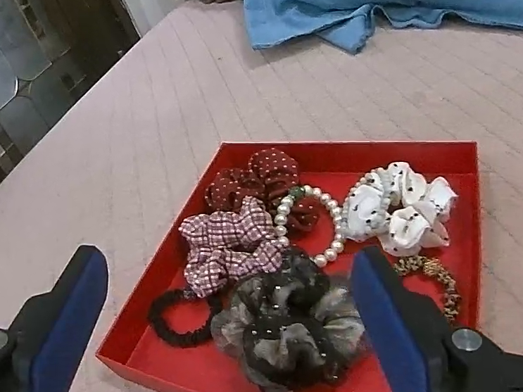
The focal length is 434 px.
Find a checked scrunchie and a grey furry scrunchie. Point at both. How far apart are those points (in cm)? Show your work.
Checked scrunchie: at (232, 245), depth ≈ 32.2 cm
Grey furry scrunchie: at (291, 330), depth ≈ 23.5 cm
Gap in the image plane ≈ 4.7 cm
Depth gap = 32.2 - 23.5 = 8.7 cm
Distance = √(gap in the image plane² + depth gap²) = √(4.7² + 8.7²) = 9.9 cm
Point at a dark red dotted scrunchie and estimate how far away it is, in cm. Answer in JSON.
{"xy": [256, 182], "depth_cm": 37.4}
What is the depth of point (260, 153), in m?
0.39
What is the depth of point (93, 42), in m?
1.19
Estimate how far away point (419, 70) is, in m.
0.48
